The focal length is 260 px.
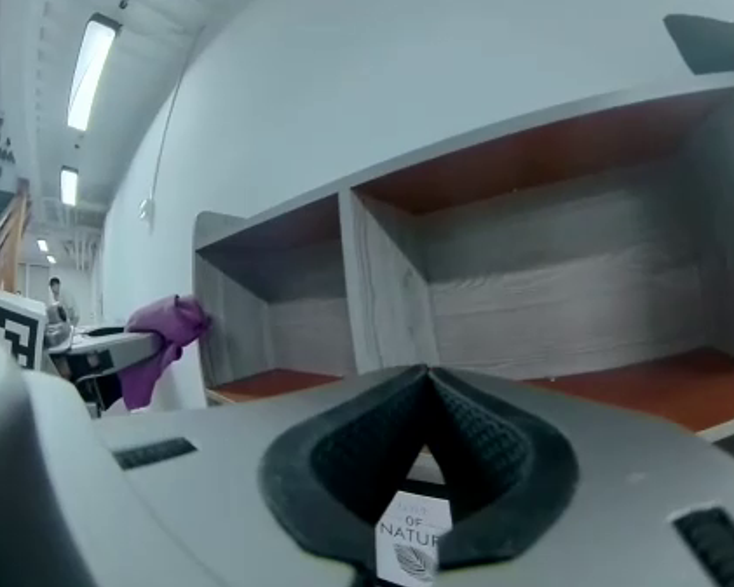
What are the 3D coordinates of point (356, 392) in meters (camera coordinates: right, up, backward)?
(-0.004, -0.034, -0.091)

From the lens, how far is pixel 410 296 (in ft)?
0.877

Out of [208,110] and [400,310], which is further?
[208,110]

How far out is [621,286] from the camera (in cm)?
18.6

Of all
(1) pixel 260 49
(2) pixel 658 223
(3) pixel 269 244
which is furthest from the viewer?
(1) pixel 260 49

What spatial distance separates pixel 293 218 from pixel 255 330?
270 mm

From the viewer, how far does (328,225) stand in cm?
31.1

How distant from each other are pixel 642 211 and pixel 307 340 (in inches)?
18.82

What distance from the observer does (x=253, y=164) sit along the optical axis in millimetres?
538

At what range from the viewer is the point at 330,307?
0.402 meters

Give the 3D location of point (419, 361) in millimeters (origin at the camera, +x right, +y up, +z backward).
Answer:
(51, -70, -267)

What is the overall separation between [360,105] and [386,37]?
0.475ft

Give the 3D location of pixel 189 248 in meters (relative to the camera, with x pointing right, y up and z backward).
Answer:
(-0.551, 0.116, -0.758)

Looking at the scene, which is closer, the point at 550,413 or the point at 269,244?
the point at 550,413

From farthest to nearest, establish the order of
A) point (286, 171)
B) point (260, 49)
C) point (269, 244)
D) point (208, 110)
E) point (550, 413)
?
point (208, 110), point (260, 49), point (286, 171), point (269, 244), point (550, 413)

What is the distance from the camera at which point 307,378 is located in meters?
0.404

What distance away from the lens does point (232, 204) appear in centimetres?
58.9

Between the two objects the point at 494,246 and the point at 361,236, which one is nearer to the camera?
the point at 361,236

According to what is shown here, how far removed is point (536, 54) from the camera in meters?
0.197

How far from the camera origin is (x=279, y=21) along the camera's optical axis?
0.523m

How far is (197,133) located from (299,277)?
80.4 centimetres

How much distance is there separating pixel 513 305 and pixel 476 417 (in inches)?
8.46

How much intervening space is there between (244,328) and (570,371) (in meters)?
0.470
